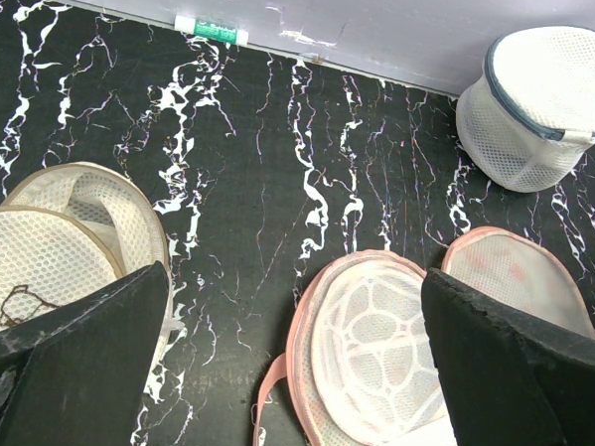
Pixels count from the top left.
> Camera-to-point <302, 93> range?
47.6 cm.
> Tell me if point <528, 320> is beyond 4 cm from the camera. Reply YES or NO.
YES.
> Tell me if point <276, 42> is farther away than point <437, 385>. Reply YES or NO.
YES.
> Does point <234, 400> lie beyond 81 cm of the camera? Reply YES or NO.
NO.
> camera to point <396, 184> distance pls
46.6 cm.
> Is point <394, 59> out past 30 cm from the camera? Reply YES or NO.
YES.
